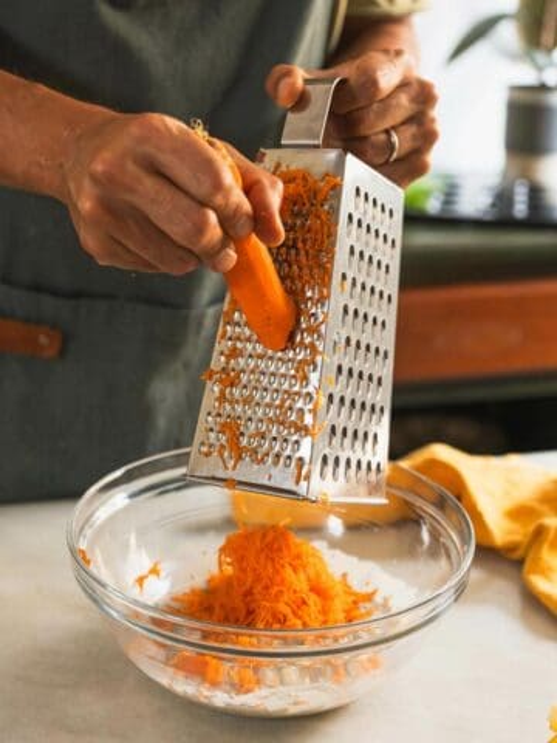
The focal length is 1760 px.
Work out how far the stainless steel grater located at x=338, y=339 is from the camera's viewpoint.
96.0 centimetres.
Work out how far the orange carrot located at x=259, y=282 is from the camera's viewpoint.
91.8 centimetres.
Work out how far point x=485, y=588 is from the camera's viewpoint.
108.1 centimetres.
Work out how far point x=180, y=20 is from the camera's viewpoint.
120.2 centimetres.
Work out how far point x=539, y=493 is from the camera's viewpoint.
117.3 centimetres.
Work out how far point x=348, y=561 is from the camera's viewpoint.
107.7 centimetres.
